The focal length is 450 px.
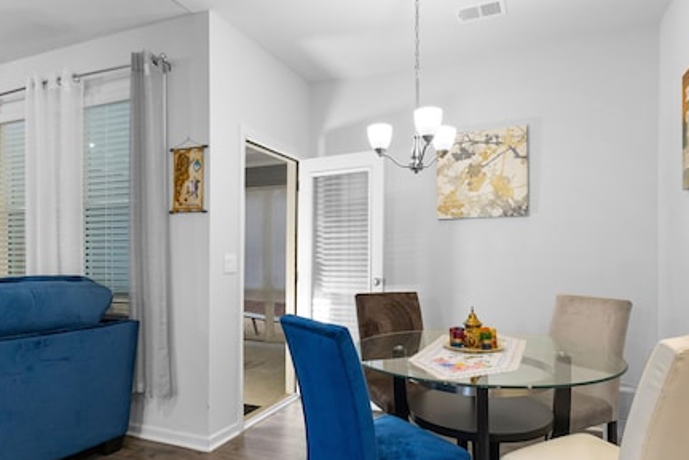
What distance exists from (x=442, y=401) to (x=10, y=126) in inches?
152

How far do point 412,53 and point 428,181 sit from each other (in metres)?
0.97

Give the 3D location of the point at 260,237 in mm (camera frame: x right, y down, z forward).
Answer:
(-1189, 123, 6486)

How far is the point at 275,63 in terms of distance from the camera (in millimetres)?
3686

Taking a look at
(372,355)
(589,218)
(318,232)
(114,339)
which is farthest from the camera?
(318,232)

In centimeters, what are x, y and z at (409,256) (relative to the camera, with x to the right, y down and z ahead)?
(53, 23, 371)

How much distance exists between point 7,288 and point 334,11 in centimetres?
246

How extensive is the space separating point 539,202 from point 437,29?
1.41m

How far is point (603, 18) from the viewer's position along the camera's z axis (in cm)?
309

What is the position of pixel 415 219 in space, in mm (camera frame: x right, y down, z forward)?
(583, -73, 3717)

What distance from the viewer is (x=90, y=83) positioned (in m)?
3.32

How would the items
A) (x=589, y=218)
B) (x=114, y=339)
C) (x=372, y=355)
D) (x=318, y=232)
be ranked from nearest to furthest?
(x=372, y=355)
(x=114, y=339)
(x=589, y=218)
(x=318, y=232)

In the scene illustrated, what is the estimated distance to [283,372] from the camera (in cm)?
470

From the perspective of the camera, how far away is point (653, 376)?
1.18 meters

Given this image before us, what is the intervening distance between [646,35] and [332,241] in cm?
263

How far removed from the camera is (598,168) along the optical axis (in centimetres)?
321

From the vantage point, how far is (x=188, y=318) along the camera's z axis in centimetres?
288

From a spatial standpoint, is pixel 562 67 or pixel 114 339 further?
pixel 562 67

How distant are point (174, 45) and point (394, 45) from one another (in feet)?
5.04

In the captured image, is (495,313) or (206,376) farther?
(495,313)

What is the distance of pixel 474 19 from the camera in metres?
3.09

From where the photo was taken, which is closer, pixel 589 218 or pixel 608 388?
pixel 608 388

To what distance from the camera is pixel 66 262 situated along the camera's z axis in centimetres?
315
